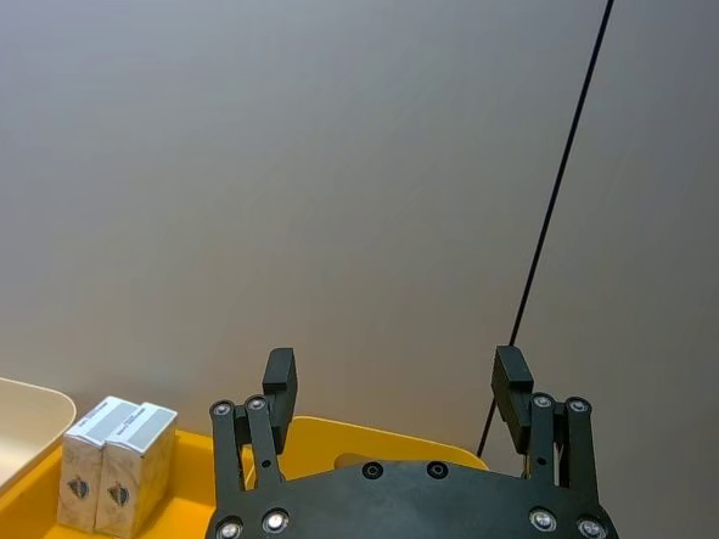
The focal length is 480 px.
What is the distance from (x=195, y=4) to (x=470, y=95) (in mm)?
224

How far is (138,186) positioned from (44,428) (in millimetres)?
276

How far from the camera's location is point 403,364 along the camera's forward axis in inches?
17.07

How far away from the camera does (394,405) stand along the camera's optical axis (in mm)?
446

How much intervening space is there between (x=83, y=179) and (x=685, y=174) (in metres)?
0.496

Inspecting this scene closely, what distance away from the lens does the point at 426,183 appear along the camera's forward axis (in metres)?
0.385

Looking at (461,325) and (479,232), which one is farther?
(461,325)

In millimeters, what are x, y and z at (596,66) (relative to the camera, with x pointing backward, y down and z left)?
(-344, -149, -174)

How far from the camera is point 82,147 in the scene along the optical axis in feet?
1.355

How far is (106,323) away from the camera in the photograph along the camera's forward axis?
1.508 ft

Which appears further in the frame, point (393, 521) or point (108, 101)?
point (108, 101)

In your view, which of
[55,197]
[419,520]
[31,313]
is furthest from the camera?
[31,313]

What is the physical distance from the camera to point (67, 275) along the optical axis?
0.451 meters

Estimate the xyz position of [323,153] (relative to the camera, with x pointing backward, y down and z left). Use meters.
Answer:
(-0.389, -0.094, 0.029)

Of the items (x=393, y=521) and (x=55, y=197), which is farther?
(x=55, y=197)

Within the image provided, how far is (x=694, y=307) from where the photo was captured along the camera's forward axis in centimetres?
38.4

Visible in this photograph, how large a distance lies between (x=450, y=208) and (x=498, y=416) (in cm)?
19.8

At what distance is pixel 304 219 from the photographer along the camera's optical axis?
406 mm

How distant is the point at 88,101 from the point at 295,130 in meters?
0.179

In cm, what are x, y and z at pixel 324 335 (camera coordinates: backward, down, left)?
(-43.5, 5.9, 3.2)

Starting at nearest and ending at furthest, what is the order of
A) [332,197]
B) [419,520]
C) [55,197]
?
1. [419,520]
2. [332,197]
3. [55,197]

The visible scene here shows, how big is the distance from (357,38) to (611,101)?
7.72 inches

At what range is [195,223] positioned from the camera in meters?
0.420
